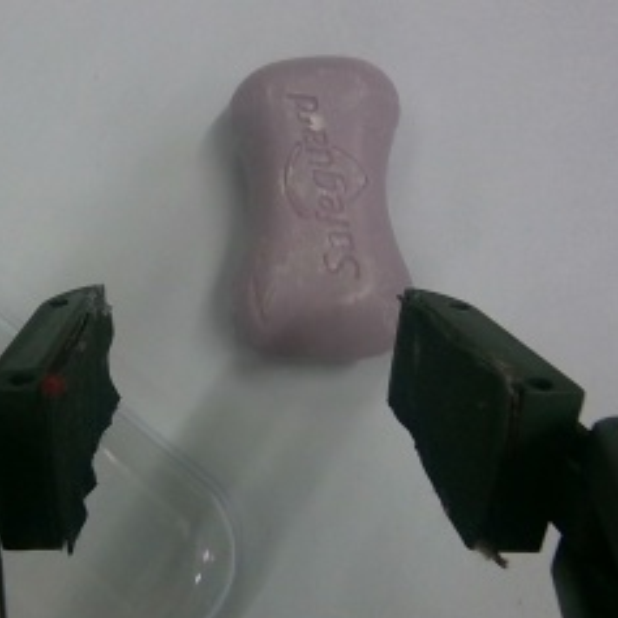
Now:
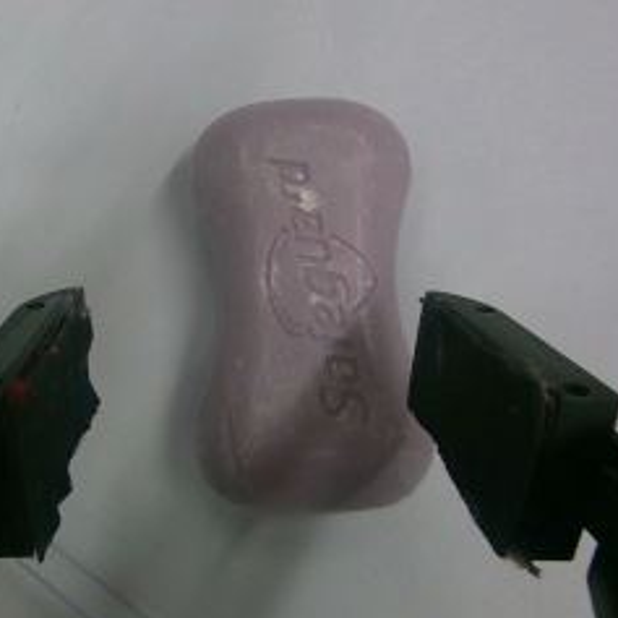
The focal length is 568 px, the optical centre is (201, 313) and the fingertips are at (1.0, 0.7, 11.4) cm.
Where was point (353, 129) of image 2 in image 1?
[352, 72]
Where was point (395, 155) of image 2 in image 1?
[384, 92]
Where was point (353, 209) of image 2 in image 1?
[351, 129]
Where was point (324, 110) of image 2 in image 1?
[331, 60]
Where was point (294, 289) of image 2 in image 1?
[305, 185]
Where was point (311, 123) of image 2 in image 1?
[320, 69]
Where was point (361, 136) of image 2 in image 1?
[357, 77]
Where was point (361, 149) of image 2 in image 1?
[357, 87]
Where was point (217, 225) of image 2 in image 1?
[248, 145]
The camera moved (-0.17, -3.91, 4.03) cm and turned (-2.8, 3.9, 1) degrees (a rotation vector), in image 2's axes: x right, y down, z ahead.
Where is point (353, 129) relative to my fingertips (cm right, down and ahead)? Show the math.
In image 1: (352, 72)
Lens distortion: small
With the camera's turn undone = (352, 72) rotated by (2.8, -3.9, -1) degrees = (310, 40)
Disparity in y = 40 - 129 = -89 px
Pixels from centre = 40 - 313 = -273 px
Depth = (focal length × move down - pixels from centre × move ahead) / disparity = (568 × (-3.91) - (-273) × 4.03) / (-89) = (-2220.88 - (-1100.19)) / (-89) = -1120.69 / (-89) = 12.6 cm
Right of the camera = (x - centre x) × depth / focal length = (353 - 201) × 12.6 / 568 = 3.4 cm
Down from the camera = (y - centre y) × depth / focal length = (129 - 313) × 12.6 / 568 = -4.1 cm
From the fingertips = (right, down, depth) - fingertips = (3.4, -4.1, 12.6) - (1.0, 0.7, 11.4) = (2.4, -4.8, 1.2) cm
Would the fingertips close on that exact spot? no
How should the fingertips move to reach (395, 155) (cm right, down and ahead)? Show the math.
In image 1: (384, 92)
Lens distortion: small
With the camera's turn undone = (384, 92) rotated by (2.8, -3.9, -1) degrees = (341, 61)
Disparity in y = 61 - 155 = -94 px
Pixels from centre = 61 - 313 = -252 px
Depth = (focal length × move down - pixels from centre × move ahead) / disparity = (568 × (-3.91) - (-252) × 4.03) / (-94) = (-2220.88 - (-1015.56)) / (-94) = -1205.32 / (-94) = 12.8 cm
Right of the camera = (x - centre x) × depth / focal length = (395 - 201) × 12.8 / 568 = 4.4 cm
Down from the camera = (y - centre y) × depth / focal length = (155 - 313) × 12.8 / 568 = -3.6 cm
From the fingertips = (right, down, depth) - fingertips = (4.4, -3.6, 12.8) - (1.0, 0.7, 11.4) = (3.4, -4.3, 1.4) cm
Would the fingertips close on that exact spot? no
